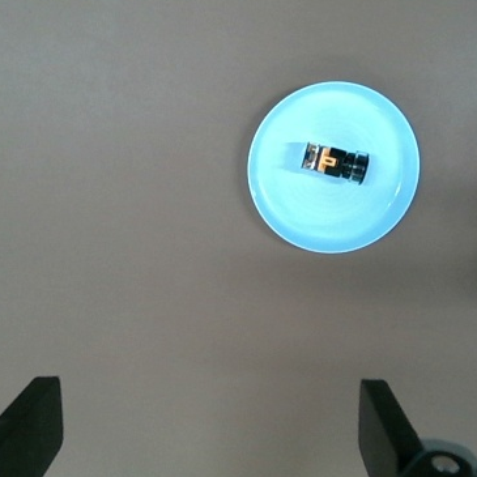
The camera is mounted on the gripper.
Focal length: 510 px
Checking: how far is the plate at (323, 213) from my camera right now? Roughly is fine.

Around 57 centimetres.

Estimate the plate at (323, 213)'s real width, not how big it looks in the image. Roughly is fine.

19 centimetres wide.

